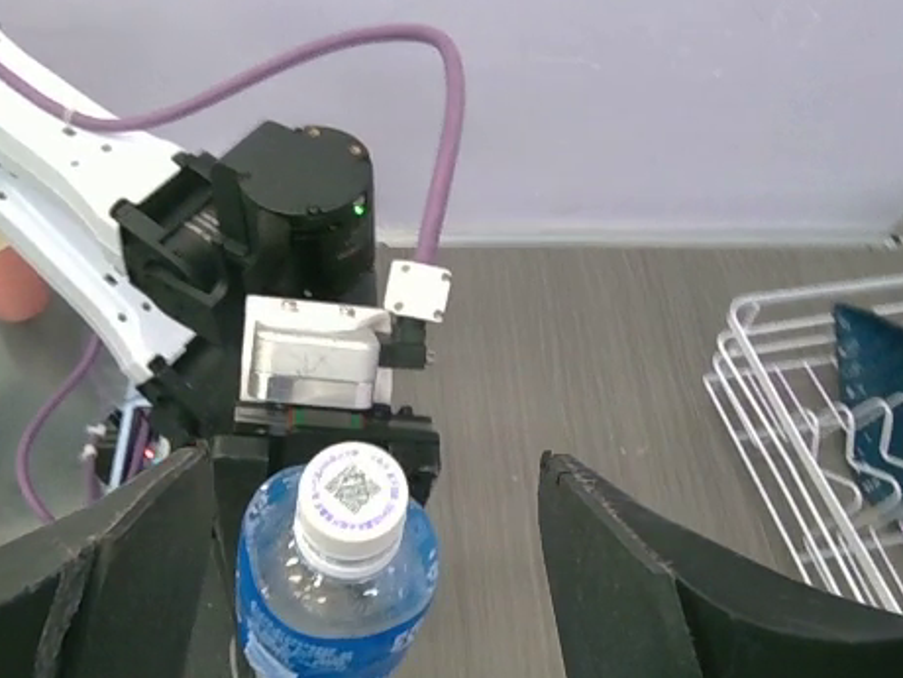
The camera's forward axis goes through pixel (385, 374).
### In the camera frame (x right, y down, z forward), what are the coordinates of the blue label if the origin is placed at the point where the gripper's fingertips meet? Use cm.
(-1.8, 7.4, 8.8)

